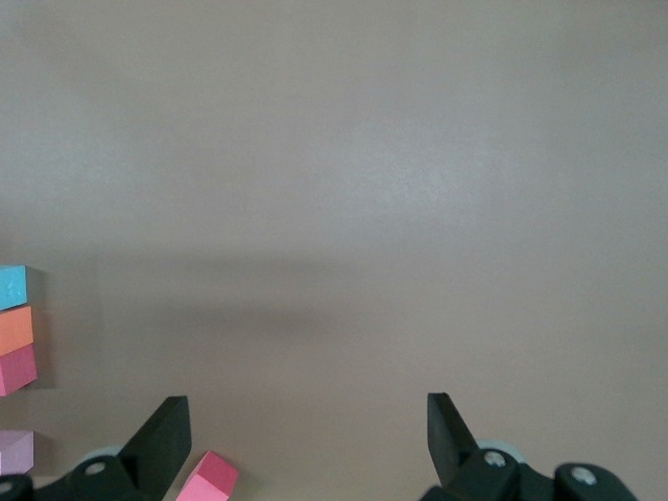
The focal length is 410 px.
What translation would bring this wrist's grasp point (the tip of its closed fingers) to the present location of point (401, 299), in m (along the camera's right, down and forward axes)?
(0.109, 0.012, 0.451)

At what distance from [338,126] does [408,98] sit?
0.109 metres

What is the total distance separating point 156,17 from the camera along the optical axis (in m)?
0.580

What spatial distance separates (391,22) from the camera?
57.4cm

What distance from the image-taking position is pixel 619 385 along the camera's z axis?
622 millimetres

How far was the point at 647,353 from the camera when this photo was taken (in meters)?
0.616

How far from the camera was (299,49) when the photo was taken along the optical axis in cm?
58.1

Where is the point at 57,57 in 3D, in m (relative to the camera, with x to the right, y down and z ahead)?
(-0.410, -0.286, 0.589)

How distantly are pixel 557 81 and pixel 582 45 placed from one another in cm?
6.0

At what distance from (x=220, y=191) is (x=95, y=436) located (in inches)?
17.67

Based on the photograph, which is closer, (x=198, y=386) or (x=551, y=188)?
(x=551, y=188)

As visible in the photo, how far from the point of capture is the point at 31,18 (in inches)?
22.99

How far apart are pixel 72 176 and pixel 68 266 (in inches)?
5.45

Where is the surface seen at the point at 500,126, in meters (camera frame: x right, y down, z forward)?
(0.239, -0.183, 0.586)

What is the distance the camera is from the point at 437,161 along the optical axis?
593 mm

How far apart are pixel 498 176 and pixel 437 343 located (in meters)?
0.267

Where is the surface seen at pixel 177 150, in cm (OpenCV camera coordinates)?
(-23.6, -15.1, 59.9)

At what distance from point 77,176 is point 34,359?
11.83 inches

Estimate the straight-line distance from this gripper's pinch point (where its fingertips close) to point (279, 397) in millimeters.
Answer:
506

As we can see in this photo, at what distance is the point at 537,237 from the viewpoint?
1.972 feet

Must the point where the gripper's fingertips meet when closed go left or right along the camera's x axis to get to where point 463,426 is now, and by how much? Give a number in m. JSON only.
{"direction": "right", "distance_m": 0.050}

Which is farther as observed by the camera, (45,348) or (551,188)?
(45,348)

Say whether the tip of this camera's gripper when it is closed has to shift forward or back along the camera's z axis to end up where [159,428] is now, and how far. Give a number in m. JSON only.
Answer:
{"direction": "back", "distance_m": 0.040}

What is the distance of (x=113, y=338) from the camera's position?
2.071 ft
